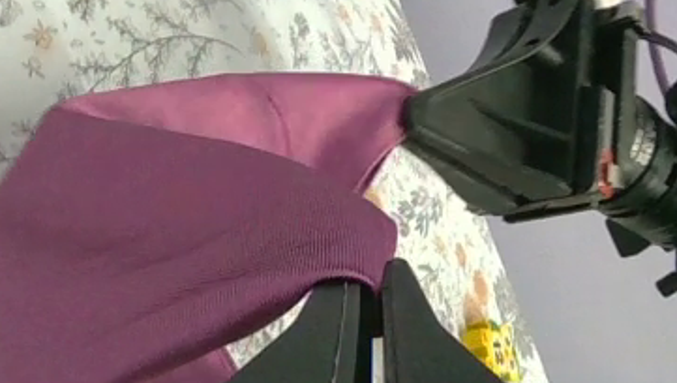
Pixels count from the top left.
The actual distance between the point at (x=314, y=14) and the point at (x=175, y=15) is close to 16.3 cm.
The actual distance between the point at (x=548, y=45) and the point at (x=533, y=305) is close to 54.4 cm.
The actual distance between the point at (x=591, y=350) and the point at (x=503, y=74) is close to 58.2 cm.
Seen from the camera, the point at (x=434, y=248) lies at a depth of 64.5 cm.
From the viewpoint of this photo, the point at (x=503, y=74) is 32.5 cm away.
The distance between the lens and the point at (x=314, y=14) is 58.8 cm.
